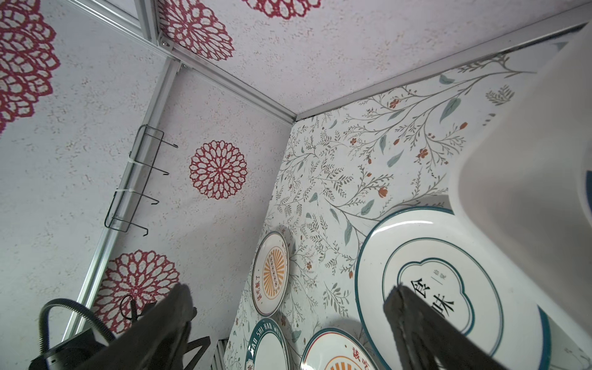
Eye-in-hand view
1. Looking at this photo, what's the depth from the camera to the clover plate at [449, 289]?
About 219 mm
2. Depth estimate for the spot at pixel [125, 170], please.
About 514 mm
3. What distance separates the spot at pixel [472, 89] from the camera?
About 267 mm
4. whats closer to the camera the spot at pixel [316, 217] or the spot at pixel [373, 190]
The spot at pixel [373, 190]
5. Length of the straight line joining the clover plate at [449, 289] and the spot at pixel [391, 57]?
About 344 mm
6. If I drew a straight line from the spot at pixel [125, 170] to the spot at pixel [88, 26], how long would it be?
About 314 mm
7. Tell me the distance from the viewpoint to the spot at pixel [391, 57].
About 367 mm
